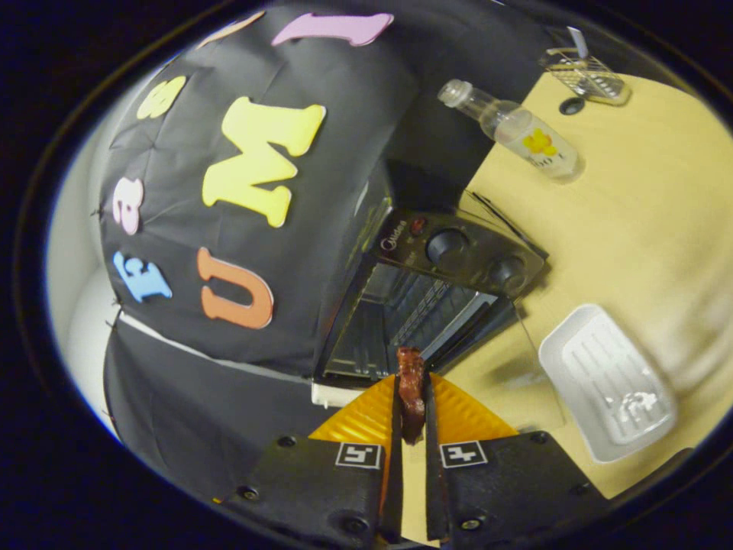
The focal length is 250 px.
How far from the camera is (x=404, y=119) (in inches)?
16.04

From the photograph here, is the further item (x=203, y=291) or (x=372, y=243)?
(x=203, y=291)

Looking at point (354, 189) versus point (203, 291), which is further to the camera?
point (203, 291)

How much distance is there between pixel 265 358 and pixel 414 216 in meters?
1.026

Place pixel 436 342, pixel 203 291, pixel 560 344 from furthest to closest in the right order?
pixel 203 291
pixel 436 342
pixel 560 344

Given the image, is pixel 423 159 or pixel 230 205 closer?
pixel 423 159

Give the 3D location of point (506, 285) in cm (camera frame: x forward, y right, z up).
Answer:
(19.9, 12.9, -1.0)

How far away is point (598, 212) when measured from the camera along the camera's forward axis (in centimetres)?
16.7

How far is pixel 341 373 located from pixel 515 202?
41.3 cm

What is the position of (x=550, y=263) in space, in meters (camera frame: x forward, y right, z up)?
(0.230, 0.217, 0.018)

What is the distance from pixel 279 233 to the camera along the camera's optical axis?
23.40 inches

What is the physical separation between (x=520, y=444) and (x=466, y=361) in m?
0.300

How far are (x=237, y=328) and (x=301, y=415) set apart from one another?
0.434m

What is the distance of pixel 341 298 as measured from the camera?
0.815ft

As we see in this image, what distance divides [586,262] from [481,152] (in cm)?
39.3

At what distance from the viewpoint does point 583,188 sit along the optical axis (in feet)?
0.614

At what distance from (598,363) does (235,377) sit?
103.9 centimetres

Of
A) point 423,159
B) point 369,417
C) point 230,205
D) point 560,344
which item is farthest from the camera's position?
point 230,205

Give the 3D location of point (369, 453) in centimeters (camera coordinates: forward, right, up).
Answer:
(5.5, -0.2, -6.1)

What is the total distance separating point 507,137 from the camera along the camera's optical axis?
7.47 inches

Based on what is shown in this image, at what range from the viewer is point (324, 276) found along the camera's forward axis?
0.675 metres

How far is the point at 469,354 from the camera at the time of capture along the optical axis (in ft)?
1.031

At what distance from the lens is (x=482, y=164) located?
434 millimetres
